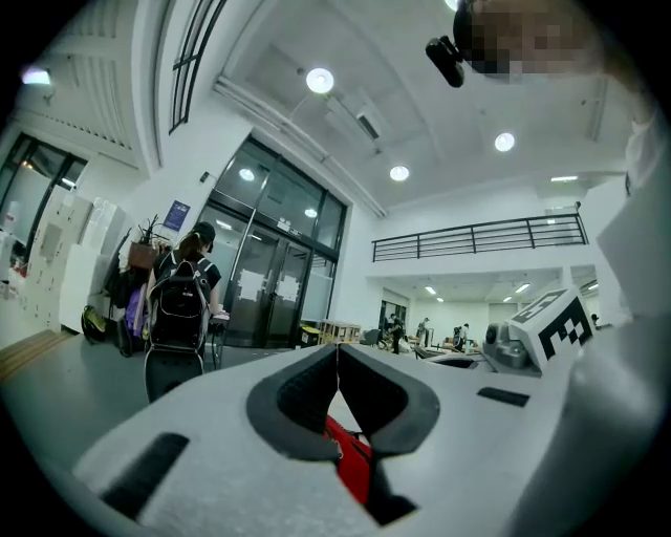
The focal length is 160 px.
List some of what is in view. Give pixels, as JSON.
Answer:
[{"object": "red backpack", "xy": [350, 462]}]

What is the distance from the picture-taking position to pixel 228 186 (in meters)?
2.58

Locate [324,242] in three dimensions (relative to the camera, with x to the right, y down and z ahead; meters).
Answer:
(-0.319, -0.702, 4.382)

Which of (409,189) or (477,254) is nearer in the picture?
(477,254)

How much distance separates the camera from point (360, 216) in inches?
198.08

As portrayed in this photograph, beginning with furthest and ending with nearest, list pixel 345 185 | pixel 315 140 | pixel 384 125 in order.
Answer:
1. pixel 345 185
2. pixel 315 140
3. pixel 384 125

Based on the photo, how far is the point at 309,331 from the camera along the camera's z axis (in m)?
3.45

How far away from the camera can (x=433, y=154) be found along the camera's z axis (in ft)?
10.83

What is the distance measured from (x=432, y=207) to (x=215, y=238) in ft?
18.90

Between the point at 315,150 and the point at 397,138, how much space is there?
212.2 cm

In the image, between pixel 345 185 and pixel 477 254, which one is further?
pixel 345 185

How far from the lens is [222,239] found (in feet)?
8.34

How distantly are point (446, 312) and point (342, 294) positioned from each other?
4744mm

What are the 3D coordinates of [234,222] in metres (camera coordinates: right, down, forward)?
(-1.961, -0.871, 2.699)

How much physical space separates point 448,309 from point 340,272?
4.95 meters

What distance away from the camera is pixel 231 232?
2.65 meters

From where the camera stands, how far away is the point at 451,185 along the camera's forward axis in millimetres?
3913

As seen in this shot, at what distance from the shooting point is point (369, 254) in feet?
17.22
